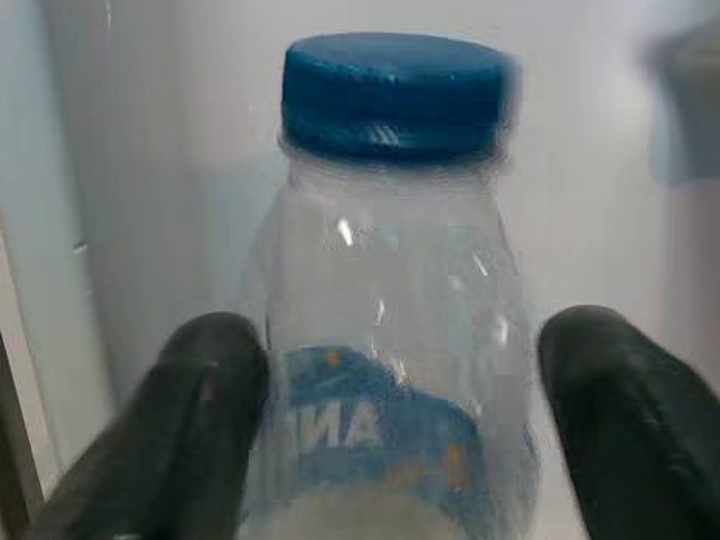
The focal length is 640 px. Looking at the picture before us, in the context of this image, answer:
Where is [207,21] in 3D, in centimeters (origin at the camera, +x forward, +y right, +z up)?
(13.4, -3.2, 5.3)

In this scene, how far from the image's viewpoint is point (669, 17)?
0.136 meters

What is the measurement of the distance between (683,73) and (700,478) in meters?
0.111

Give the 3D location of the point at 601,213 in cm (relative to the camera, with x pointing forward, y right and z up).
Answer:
(15.8, 6.0, 1.4)

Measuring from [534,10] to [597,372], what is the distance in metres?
0.090

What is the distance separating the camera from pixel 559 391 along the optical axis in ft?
0.283

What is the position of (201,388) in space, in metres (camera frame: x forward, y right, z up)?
(0.074, -0.019, -0.014)

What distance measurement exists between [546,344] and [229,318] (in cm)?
4.7

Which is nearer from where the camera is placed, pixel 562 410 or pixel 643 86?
pixel 562 410

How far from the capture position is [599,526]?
7.7cm

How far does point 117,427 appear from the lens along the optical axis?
68 millimetres

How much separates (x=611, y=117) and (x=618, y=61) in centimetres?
1.3

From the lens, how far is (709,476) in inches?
2.38

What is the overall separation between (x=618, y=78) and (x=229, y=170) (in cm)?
9.0

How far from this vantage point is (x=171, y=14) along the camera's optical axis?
13.2cm

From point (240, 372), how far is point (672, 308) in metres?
0.134

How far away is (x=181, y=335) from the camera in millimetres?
88

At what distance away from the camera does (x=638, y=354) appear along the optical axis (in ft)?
0.252

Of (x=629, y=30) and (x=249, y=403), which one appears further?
(x=629, y=30)

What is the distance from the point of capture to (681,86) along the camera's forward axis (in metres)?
0.144
